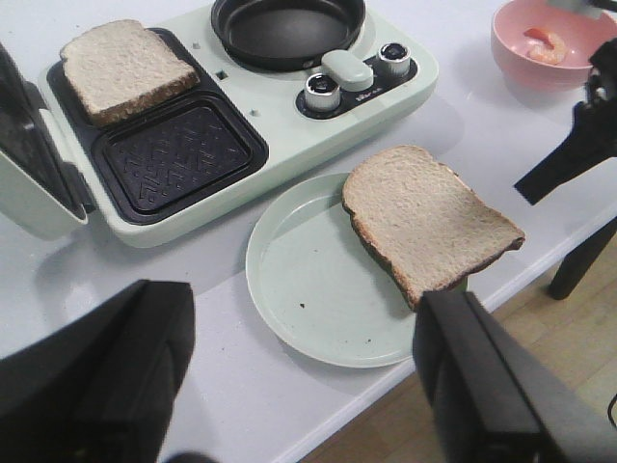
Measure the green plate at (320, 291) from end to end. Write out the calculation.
Actual size ≈ 16.4 cm
Opposite edges: (280, 197), (362, 367)
Size in pixels = √((362 − 280)² + (367 − 197)²) = 189 px
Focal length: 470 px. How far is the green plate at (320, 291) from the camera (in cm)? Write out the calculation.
Distance = focal length × actual size ÷ size in pixels = 470 × 16.4 ÷ 189 = 40.8 cm
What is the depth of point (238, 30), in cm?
52.4
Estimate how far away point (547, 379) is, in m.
0.080
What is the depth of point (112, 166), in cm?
40.9
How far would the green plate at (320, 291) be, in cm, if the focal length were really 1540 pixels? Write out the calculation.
Distance = focal length × actual size ÷ size in pixels = 1540 × 16.4 ÷ 189 = 133.6 cm
